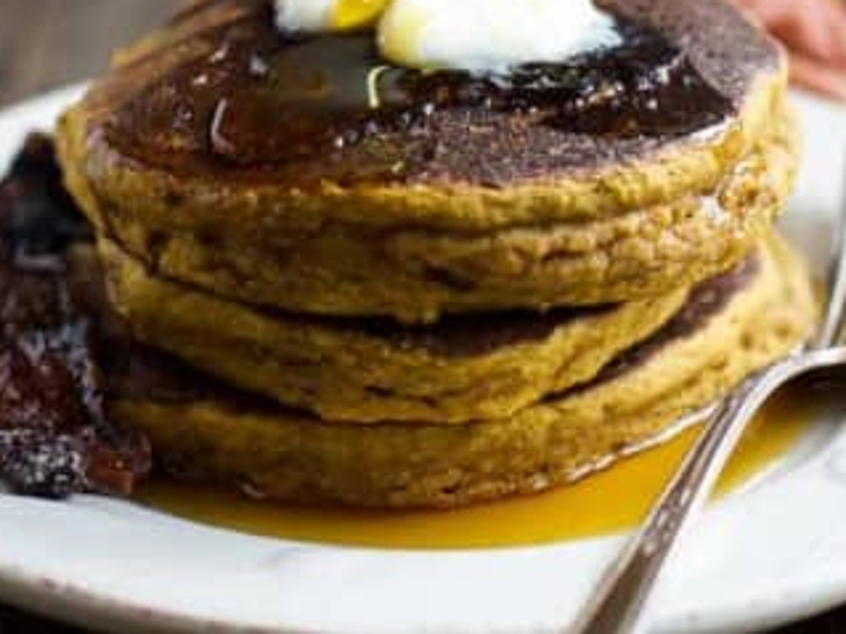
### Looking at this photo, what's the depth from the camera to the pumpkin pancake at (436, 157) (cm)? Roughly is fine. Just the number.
62

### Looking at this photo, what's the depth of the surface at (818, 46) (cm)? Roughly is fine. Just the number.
82

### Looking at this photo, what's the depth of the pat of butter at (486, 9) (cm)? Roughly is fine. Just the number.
65

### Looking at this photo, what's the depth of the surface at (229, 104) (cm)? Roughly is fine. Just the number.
64

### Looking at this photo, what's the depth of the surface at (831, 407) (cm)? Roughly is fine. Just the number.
67

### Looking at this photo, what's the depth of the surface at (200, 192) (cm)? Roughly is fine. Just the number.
62

